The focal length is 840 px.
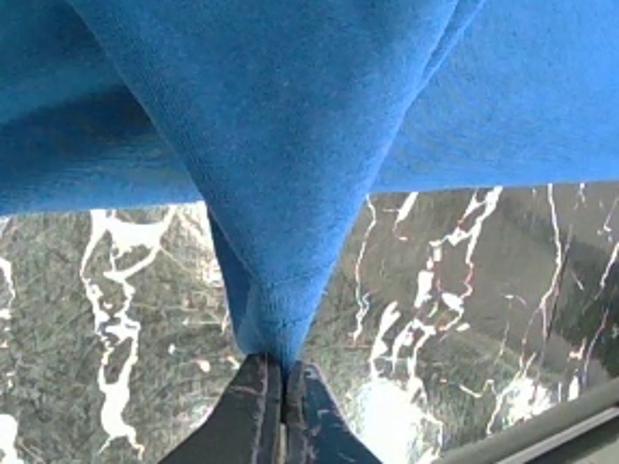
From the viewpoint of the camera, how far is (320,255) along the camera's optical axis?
162 millimetres

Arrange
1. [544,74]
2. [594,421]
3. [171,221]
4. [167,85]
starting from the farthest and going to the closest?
[594,421]
[544,74]
[171,221]
[167,85]

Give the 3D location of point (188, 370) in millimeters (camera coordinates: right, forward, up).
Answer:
(-37, 257, -43)

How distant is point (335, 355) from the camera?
0.972 feet

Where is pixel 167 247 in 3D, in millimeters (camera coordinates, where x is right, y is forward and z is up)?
(-40, 237, -4)

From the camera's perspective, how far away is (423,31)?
196 millimetres

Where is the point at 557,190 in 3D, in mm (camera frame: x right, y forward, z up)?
(101, 344, 16)

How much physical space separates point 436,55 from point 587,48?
9.3cm

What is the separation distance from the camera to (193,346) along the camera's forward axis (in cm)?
25.5

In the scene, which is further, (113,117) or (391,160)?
(391,160)

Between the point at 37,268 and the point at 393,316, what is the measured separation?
139 millimetres

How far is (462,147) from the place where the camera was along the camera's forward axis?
291mm

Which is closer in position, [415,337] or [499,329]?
[415,337]

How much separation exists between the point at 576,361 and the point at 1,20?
0.317 metres

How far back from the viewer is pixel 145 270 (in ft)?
0.771

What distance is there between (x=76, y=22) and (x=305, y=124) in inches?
2.30

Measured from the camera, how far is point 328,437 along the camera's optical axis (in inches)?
4.12

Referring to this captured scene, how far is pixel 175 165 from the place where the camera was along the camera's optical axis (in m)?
0.218

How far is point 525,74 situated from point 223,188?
0.169 meters

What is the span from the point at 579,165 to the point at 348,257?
11.3 cm

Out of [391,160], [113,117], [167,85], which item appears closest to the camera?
[167,85]

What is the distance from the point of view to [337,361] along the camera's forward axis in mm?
298

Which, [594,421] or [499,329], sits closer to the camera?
[499,329]
